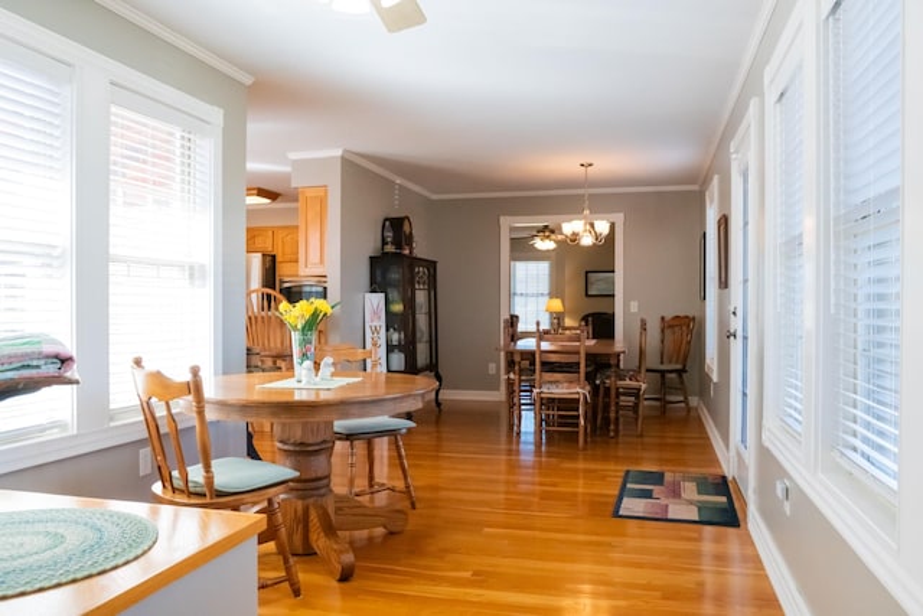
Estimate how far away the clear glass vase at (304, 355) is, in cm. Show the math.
Opposite edges: (300, 329), (301, 381)
Real span ≈ 23.2 cm
Span in pixels = sqrt((301 - 300)^2 + (381 - 329)^2) = 52 px
Focal length ≈ 690 px
Depth = focal length * real span / span in pixels = 690 * 23.2 / 52 = 307.8 cm
